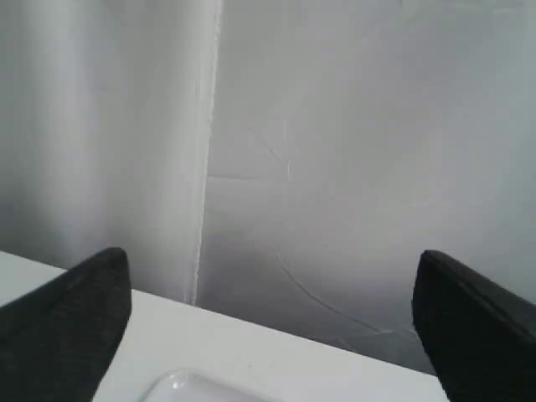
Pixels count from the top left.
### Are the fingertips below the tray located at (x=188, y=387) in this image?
No.

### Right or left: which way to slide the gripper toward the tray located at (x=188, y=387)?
The tray located at (x=188, y=387)? left.

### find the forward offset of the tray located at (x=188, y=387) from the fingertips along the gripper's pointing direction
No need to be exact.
25 cm or so.

